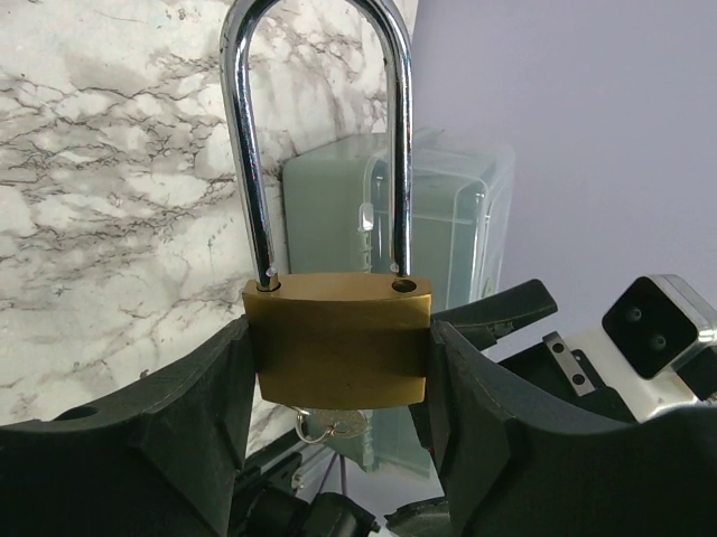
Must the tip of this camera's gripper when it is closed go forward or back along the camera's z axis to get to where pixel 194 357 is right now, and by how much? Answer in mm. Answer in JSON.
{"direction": "back", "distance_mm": 42}

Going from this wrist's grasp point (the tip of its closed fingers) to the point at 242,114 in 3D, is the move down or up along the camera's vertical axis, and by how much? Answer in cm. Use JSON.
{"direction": "up", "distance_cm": 5.8}

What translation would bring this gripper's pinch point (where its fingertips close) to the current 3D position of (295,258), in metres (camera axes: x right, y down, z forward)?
(-0.069, -0.036, 0.349)

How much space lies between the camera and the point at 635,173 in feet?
2.057

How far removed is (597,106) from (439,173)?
1.322 feet

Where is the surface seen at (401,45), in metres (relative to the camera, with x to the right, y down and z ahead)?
(0.009, -0.053, 0.102)

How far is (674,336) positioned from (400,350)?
0.154 meters

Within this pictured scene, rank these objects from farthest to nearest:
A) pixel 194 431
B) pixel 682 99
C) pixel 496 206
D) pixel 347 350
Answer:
1. pixel 682 99
2. pixel 496 206
3. pixel 347 350
4. pixel 194 431

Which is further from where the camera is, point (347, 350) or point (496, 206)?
point (496, 206)

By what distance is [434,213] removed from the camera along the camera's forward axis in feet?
1.306

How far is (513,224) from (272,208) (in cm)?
41.1

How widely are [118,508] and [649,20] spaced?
2.641 feet

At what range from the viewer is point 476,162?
437 millimetres

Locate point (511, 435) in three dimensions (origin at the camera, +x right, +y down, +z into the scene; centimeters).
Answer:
(2.1, 2.3, 6.1)

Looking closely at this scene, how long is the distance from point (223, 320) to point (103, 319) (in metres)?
0.128

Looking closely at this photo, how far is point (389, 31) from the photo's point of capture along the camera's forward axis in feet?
0.332

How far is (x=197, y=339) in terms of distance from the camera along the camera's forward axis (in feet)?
1.306

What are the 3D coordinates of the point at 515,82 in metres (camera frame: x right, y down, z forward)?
(0.243, -0.303, 0.688)

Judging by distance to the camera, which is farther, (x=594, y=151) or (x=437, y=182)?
(x=594, y=151)

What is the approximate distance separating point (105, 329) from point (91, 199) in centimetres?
9.3

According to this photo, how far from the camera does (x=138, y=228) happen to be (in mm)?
319

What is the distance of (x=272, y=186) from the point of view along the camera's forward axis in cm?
45.6

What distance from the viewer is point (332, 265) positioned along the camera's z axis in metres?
0.462

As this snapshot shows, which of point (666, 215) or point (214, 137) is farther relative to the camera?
point (666, 215)

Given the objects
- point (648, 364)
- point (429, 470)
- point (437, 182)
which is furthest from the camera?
point (429, 470)

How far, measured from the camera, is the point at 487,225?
15.95 inches

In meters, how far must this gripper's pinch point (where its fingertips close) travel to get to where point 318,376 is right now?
0.018
